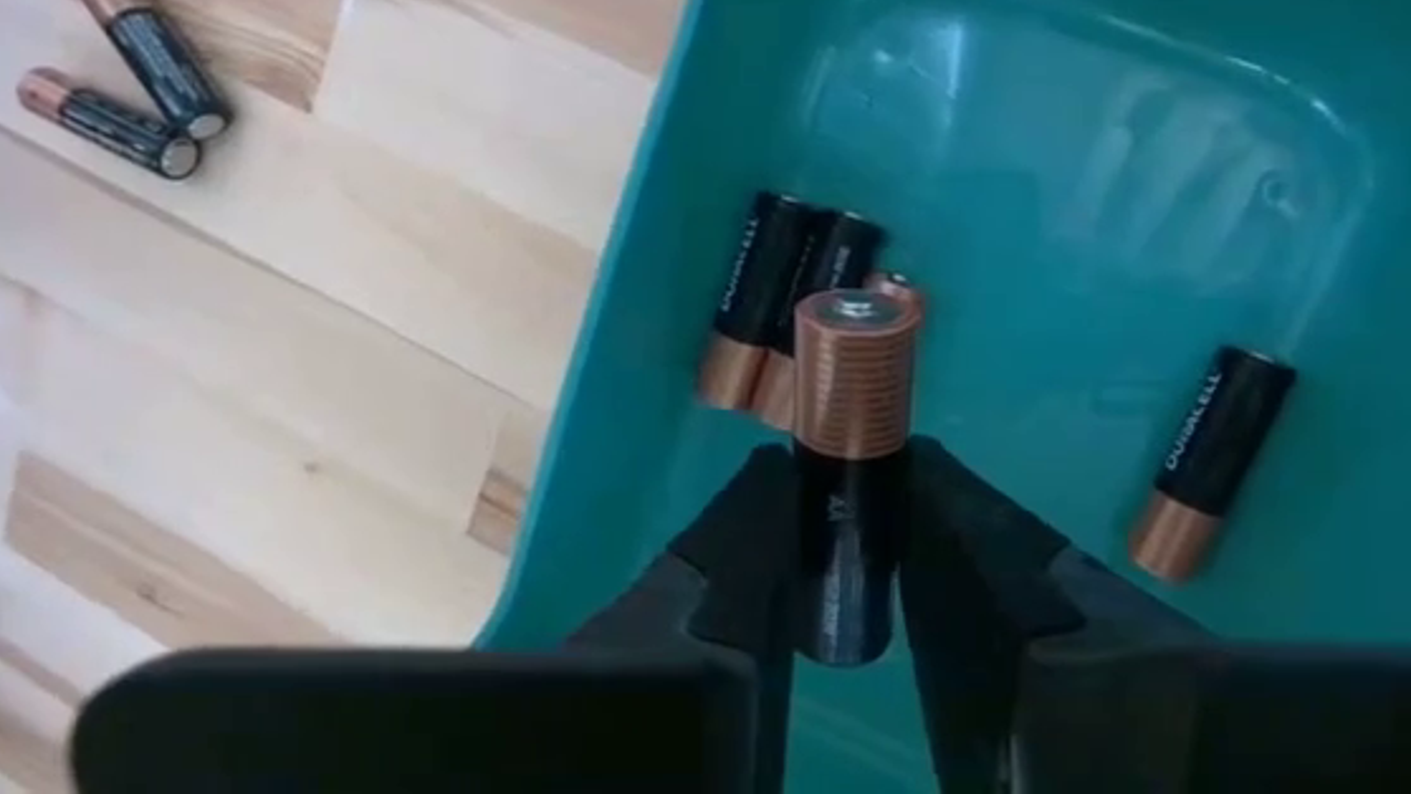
Find the bigger object: the copper-topped battery located at (853, 322) or the black-and-silver battery located at (1245, 385).
[1] the copper-topped battery
[2] the black-and-silver battery
=> [2] the black-and-silver battery
The copper-topped battery located at (853, 322) width, in centimetres?
=> 1.3 centimetres
Please compare the black-and-silver battery located at (1245, 385) and the copper-topped battery located at (853, 322) and say which is nearer to the camera.
[1] the black-and-silver battery
[2] the copper-topped battery
=> [2] the copper-topped battery
